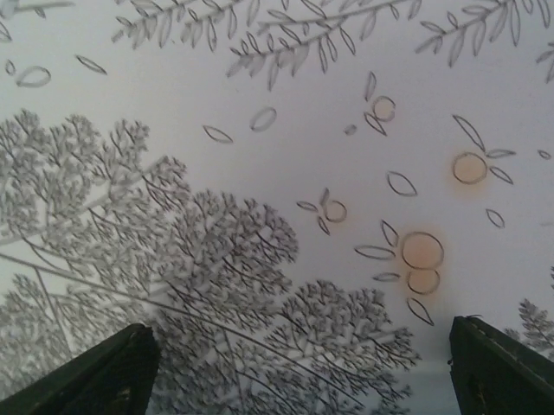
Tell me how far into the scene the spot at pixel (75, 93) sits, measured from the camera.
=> Approx. 0.093m
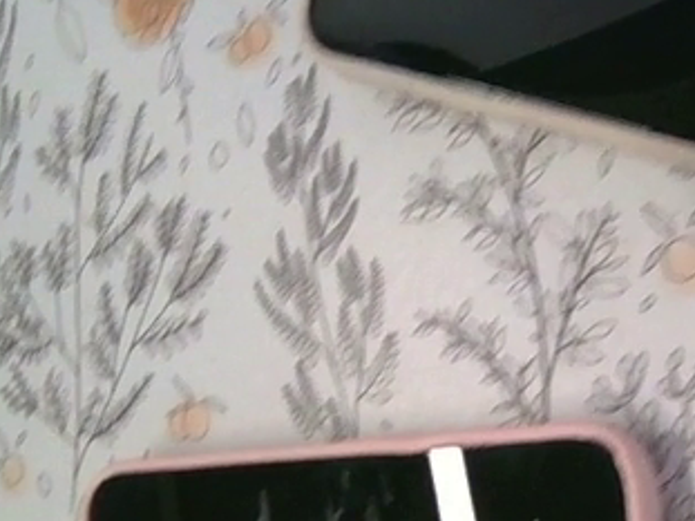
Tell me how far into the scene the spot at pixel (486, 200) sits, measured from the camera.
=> Approx. 0.217m
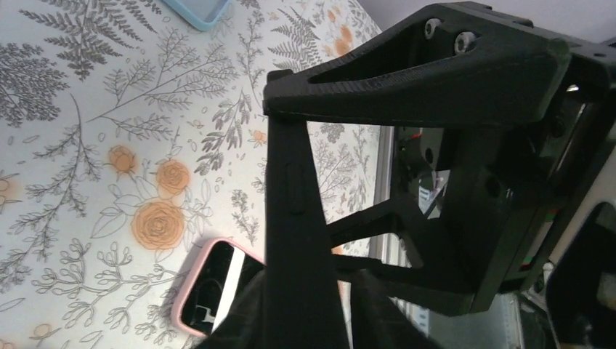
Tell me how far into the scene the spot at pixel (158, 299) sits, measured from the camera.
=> Approx. 0.229m
